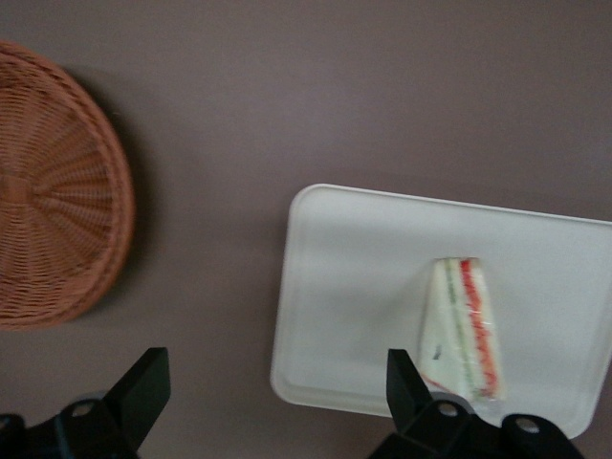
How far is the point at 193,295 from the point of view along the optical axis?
1.417 ft

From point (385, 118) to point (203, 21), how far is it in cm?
21.0

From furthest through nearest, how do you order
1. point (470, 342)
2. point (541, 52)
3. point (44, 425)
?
point (541, 52)
point (470, 342)
point (44, 425)

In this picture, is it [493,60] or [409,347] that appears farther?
[409,347]

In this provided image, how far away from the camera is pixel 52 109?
390 mm

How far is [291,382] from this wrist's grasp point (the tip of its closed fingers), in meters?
0.308

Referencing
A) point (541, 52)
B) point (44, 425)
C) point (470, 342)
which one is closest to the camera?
point (44, 425)

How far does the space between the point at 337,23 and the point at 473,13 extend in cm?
13.3

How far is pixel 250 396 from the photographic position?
1.489 ft

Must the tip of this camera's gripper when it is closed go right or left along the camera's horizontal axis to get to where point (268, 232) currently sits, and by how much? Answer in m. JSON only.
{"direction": "left", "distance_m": 0.033}

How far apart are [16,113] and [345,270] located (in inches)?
15.47

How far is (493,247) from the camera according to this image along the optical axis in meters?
0.400

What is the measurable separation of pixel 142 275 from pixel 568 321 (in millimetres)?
486

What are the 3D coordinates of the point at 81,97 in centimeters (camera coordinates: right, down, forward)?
(-21.2, -12.9, 34.5)

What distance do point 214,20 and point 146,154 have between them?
0.156 metres

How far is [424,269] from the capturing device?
409 millimetres

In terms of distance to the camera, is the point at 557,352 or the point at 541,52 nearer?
the point at 541,52

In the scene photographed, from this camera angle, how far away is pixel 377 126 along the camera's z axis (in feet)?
1.264

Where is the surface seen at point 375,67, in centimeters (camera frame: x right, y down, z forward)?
(6.7, -16.9, 37.4)

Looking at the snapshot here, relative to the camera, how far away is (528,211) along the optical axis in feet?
1.281

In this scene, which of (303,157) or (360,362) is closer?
(303,157)

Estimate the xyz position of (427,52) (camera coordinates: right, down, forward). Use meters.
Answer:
(0.119, -0.182, 0.369)

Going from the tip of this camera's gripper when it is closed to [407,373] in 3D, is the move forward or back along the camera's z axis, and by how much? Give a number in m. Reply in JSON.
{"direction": "back", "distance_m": 0.039}

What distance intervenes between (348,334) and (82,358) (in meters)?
0.329

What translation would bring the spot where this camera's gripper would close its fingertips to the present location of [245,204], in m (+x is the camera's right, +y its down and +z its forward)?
(-0.058, -0.086, 0.244)

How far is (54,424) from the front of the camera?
0.329 ft

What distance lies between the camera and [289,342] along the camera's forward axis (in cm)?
43.5
